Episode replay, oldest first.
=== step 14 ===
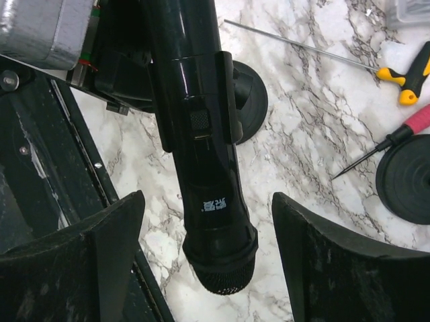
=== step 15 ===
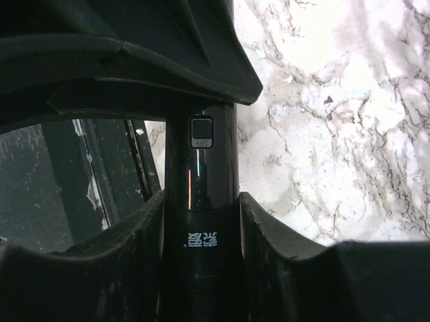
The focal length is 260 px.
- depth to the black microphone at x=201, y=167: 0.12 meters
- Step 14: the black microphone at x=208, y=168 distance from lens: 0.14 meters
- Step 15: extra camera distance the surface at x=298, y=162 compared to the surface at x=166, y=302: 0.17 meters
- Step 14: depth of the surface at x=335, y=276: 0.07 meters
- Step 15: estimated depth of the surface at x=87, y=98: 0.11 meters
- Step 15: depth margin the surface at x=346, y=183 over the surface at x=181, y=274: 0.16 meters
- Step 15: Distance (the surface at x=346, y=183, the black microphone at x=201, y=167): 0.21 meters
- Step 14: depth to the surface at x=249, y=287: 0.36 meters
